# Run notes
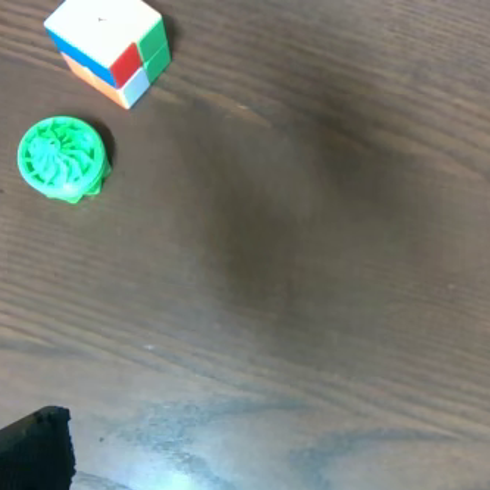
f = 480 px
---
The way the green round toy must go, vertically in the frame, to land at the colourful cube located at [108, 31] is up.
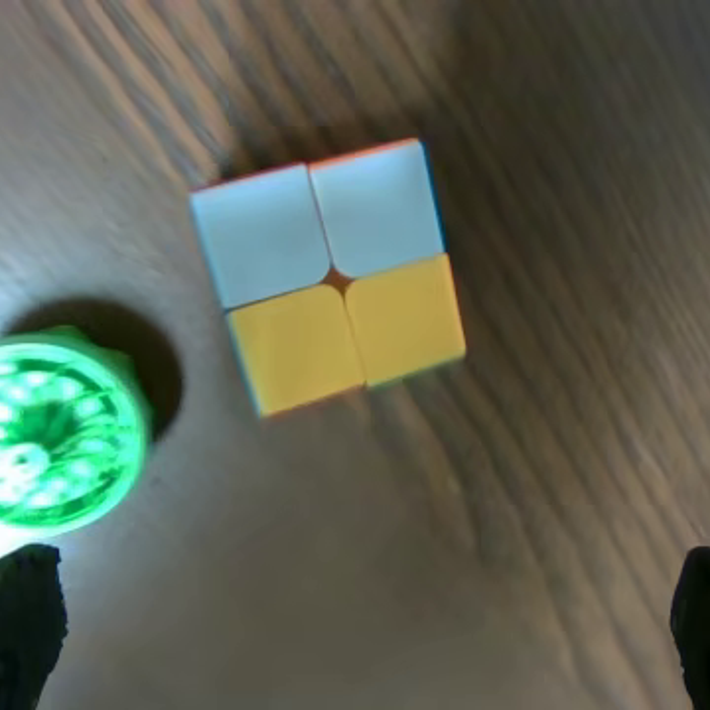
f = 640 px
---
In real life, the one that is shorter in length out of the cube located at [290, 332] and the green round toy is the cube.
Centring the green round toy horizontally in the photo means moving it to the right.
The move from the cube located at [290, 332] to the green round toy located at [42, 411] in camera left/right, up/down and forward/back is 61 mm to the left, 18 mm down and 18 mm forward.
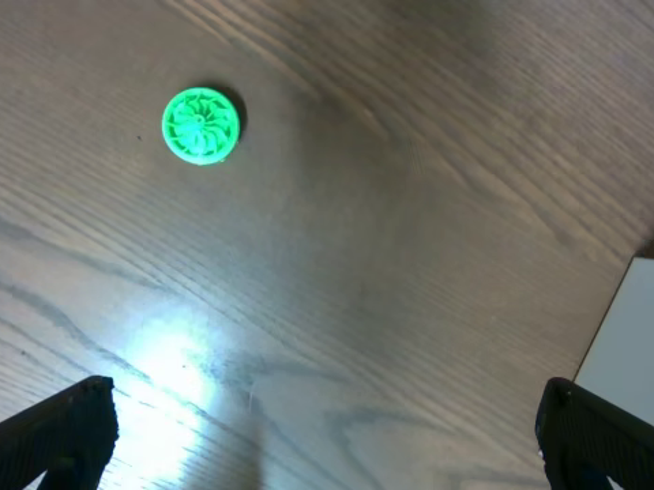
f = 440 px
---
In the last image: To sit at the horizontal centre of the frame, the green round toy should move right.
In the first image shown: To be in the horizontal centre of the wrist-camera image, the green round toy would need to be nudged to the right.
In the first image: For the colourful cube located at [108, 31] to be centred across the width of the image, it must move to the right.
